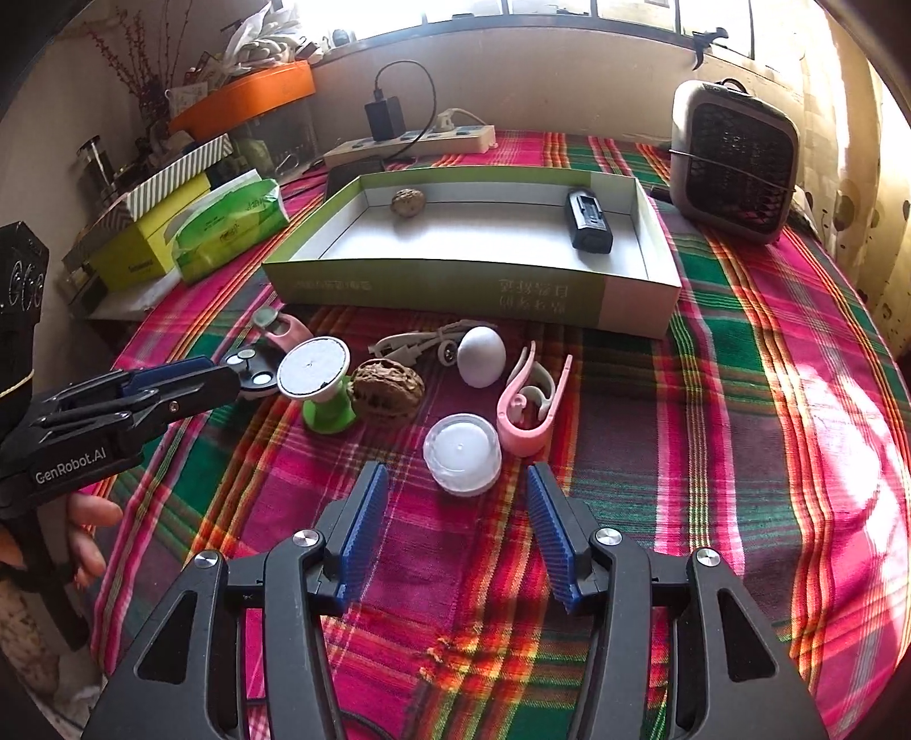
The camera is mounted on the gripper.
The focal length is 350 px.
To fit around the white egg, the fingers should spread 2.0 cm.
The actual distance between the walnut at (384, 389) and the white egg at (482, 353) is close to 4.2 cm.
